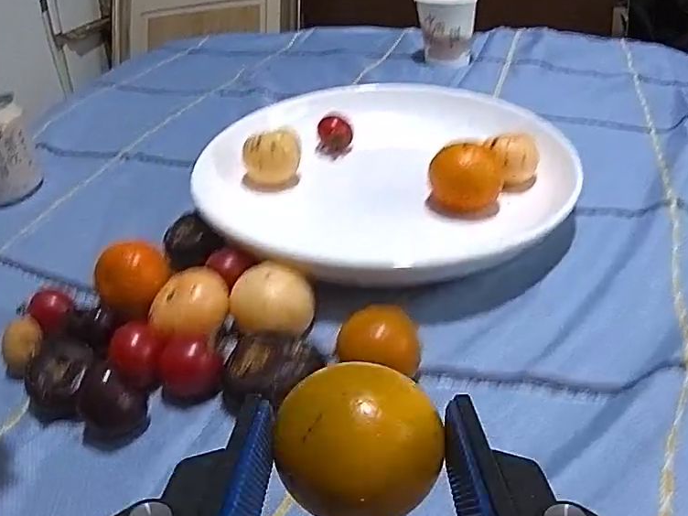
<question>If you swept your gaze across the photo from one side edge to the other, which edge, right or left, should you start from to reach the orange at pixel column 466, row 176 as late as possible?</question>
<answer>Left</answer>
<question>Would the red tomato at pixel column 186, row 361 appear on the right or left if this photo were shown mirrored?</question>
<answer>Right</answer>
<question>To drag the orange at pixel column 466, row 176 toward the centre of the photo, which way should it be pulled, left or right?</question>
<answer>Left</answer>
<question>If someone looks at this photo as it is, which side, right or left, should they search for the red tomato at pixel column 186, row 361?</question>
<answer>Left</answer>
